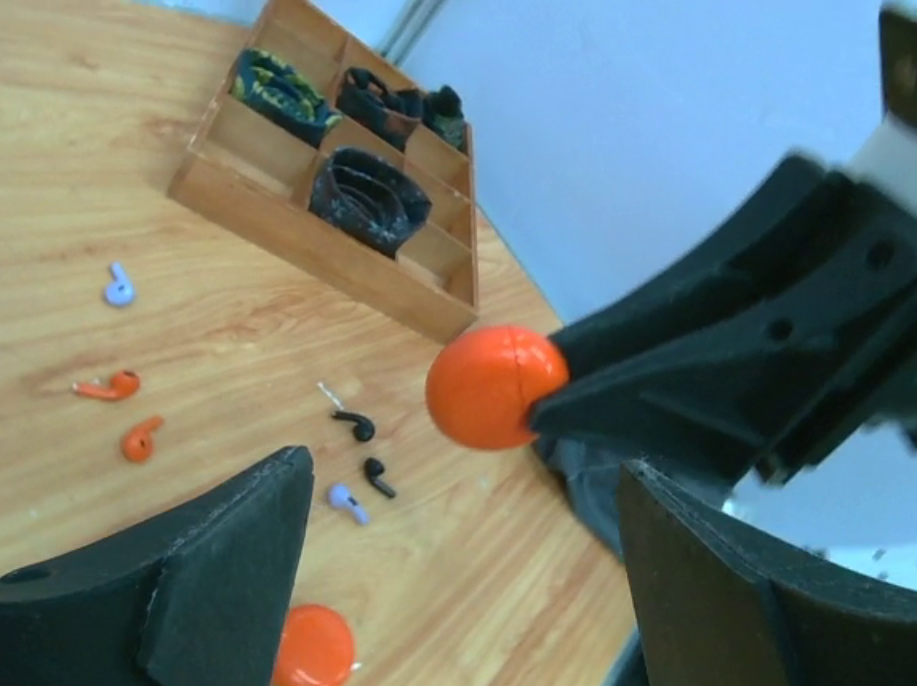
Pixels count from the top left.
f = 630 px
Someone behind the camera is looking at the orange earbud seen at (138, 443). Which way should they turn their head to see the black earbud seen at (373, 467), right or left? Format: JSON

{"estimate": "right"}

Suppose a cable pulls the orange disc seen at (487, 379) and the black earbud seen at (373, 467) toward the lens at the same speed. Does the black earbud seen at (373, 467) arrive first? Format: JSON

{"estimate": "no"}

If this image were rotated 180 degrees, on which side of the black earbud seen at (373, 467) would the orange earbud seen at (138, 443) be, left or right? Format: JSON

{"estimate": "right"}

Which of the orange disc or the black earbud seen at (373, 467) could a straight wire from the camera reach using the shorter length? Format: JSON

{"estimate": "the orange disc"}

